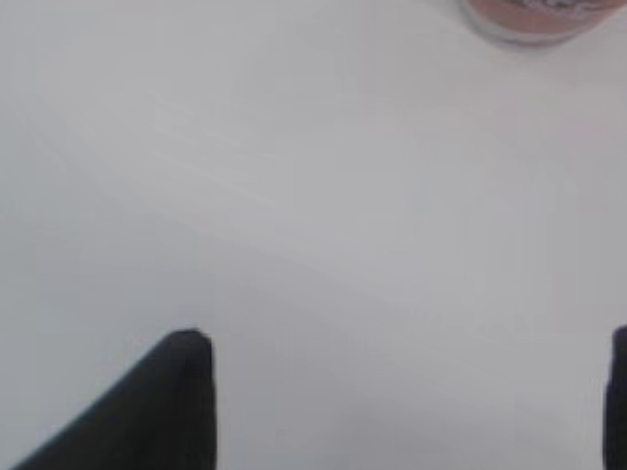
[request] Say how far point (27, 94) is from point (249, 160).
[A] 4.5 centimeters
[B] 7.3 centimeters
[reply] B
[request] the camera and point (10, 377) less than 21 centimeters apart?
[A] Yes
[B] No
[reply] B
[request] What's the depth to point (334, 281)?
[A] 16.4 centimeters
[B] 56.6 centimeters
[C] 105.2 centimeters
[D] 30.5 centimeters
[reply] D
